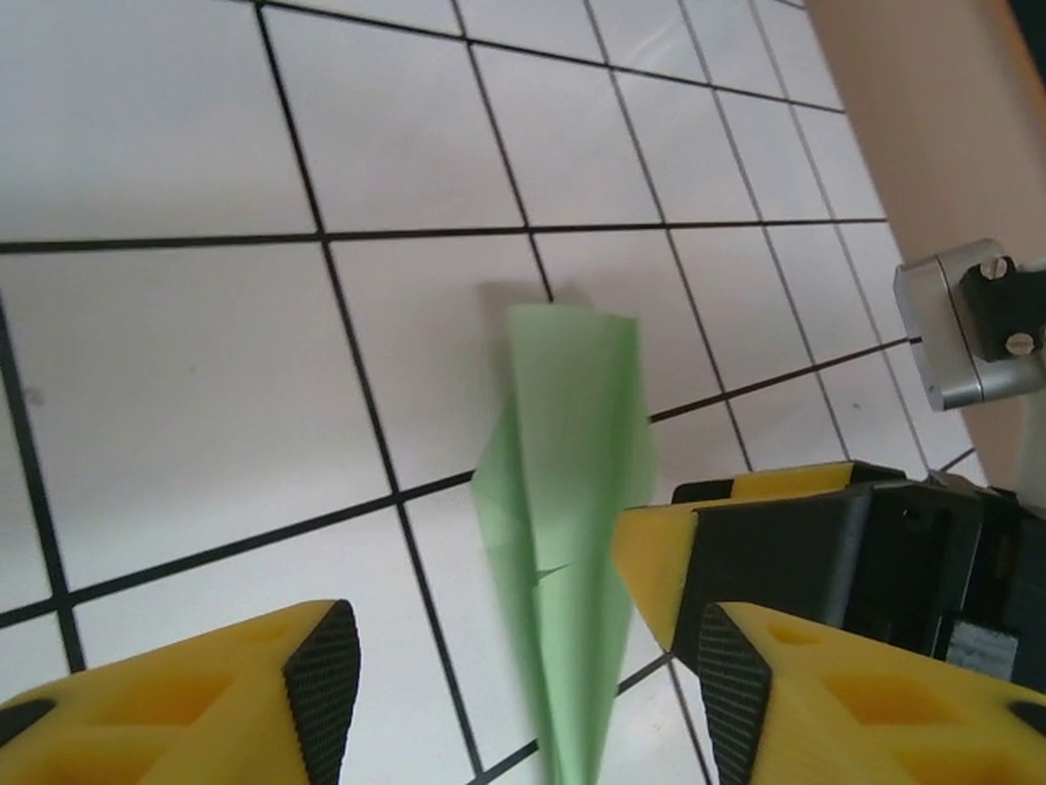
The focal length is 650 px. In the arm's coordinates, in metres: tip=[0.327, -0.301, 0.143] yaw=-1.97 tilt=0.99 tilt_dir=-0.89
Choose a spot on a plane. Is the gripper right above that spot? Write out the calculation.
Plane: pixel (564, 525)
Spot straight below the gripper: (272, 636)
Gap right in the image ≈ 0.110 m
Gap up in the image ≈ 0.044 m
Image right, in the arm's axes = (cos(yaw), sin(yaw)) = (cos(-1.97), sin(-1.97)) = (-0.389, -0.921)
Image up, in the arm's axes = (-sin(yaw), cos(yaw)) = (0.921, -0.389)
Move = gap right · image right + gap up · image up = 0.110 · (-0.389, -0.921) + 0.044 · (0.921, -0.389) = (-0.002, -0.118) m
New position = tip + move = (0.327, -0.301) + (-0.002, -0.118) = (0.325, -0.419) m
Length of the move = √((-0.002)² + (-0.118)²) = 0.118 m
Lined up (within 0.02 m)? 0.118 ≥ 0.02, so no
